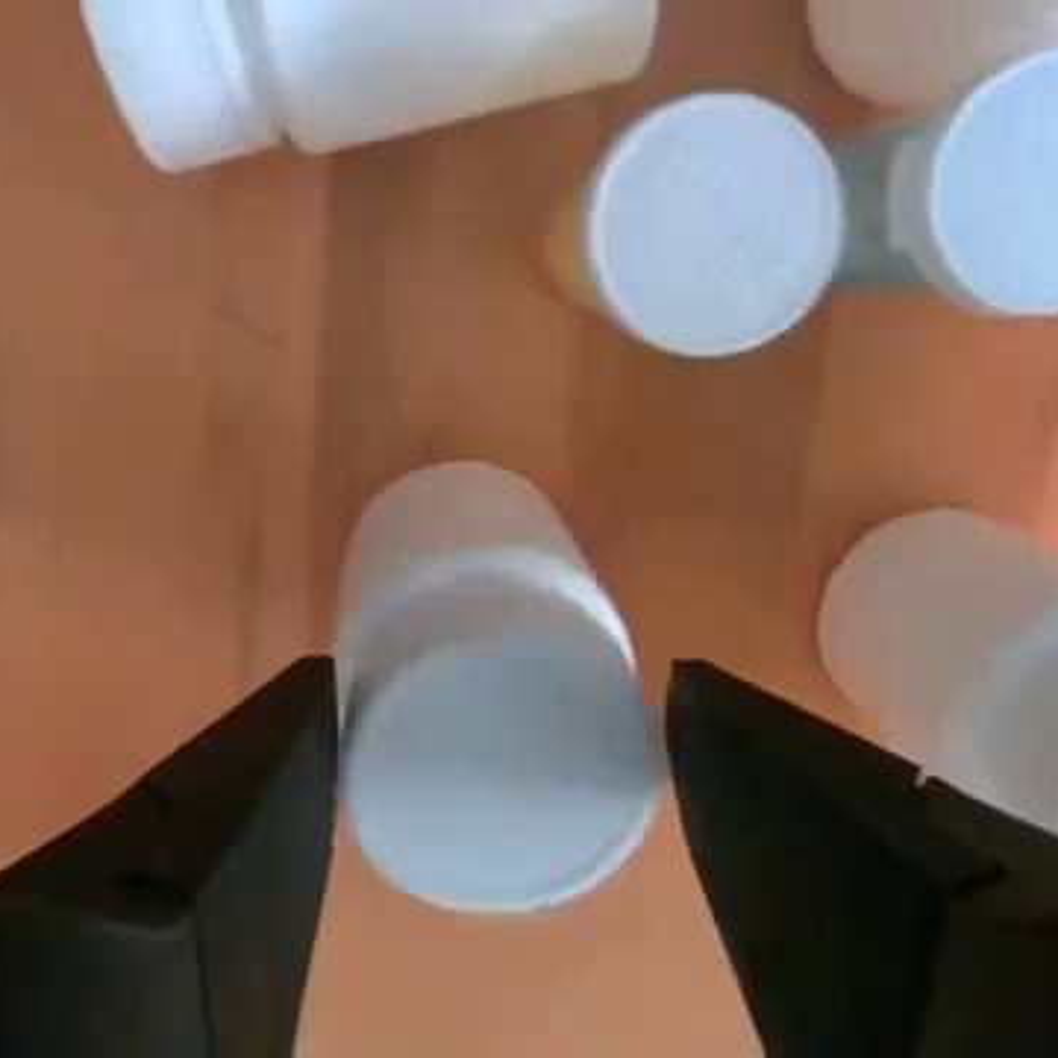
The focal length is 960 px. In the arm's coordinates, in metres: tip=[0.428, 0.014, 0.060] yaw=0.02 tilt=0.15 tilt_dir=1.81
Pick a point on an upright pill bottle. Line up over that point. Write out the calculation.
Upright pill bottle: pixel (477, 700)
Where the gripper would land: (520, 696)
Offset right in the picture ≈ -0.006 m
Offset up in the picture ≈ 0.006 m
Picture right, in the arm's axes = (cos(yaw), sin(yaw)) = (cos(0.02), sin(0.02)) = (1.000, 0.020)
Picture up, in the arm's axes = (-sin(yaw), cos(yaw)) = (-0.020, 1.000)
Move = offset right · picture right + offset up · picture up = -0.006 · (1.000, 0.020) + 0.006 · (-0.020, 1.000) = (-0.006, 0.006) m
New position = tip + move = (0.428, 0.014) + (-0.006, 0.006) = (0.422, 0.020) m
Length of the move = √((-0.006)² + 0.006²) = 0.008 m
Lined up before moving (within 0.02 m)? 0.008 < 0.02, so yes
